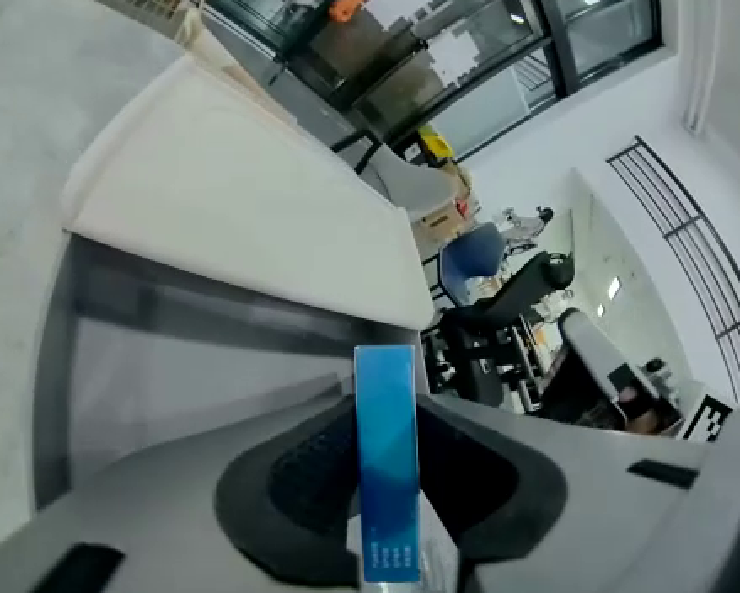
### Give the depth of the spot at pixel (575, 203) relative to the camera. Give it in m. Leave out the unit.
3.73

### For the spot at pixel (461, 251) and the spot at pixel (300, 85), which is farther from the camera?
spot at pixel (300, 85)

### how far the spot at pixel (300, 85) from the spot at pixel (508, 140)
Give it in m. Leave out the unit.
2.62

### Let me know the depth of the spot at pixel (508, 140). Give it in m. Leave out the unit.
2.69

